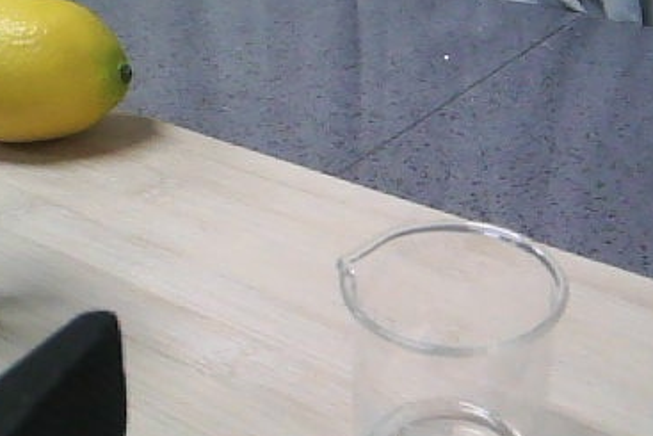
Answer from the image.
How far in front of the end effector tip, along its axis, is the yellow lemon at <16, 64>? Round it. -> 23 cm
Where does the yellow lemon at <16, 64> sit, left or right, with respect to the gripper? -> left
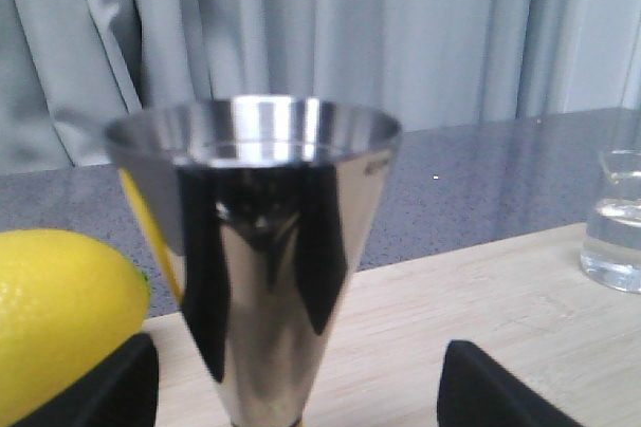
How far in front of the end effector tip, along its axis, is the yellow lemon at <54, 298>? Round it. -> 4 cm
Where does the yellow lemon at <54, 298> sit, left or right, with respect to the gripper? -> left
